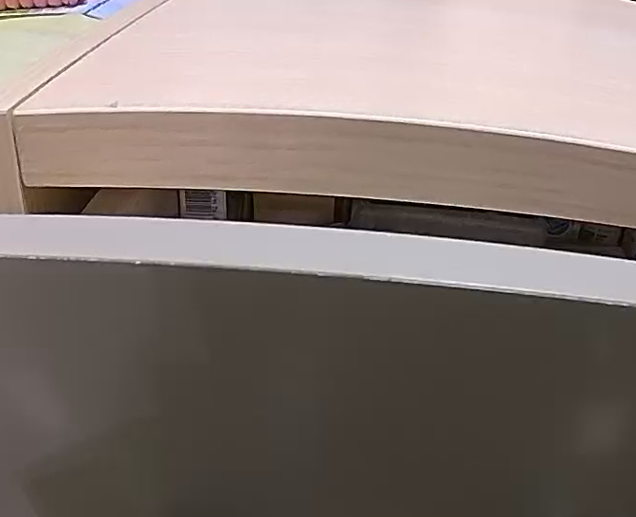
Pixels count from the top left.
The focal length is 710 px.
The point at (417,252) — depth? In millimetres, please. 113mm.
The point at (451,408) — depth? In millimetres, please. 115mm.
The point at (200,294) — depth? In millimetres, please. 111mm.
The point at (65,425) — depth? In millimetres, please. 126mm.
The point at (402,27) — depth? In millimetres, please. 268mm.
The point at (2,326) — depth? In millimetres, please. 118mm.
If I'm looking through this camera, how far away is the point at (306,308)? In millimetres, please. 110mm.
Length of the straight line joining the point at (200,294) and the point at (65,425)? In millimetres, please. 42mm.
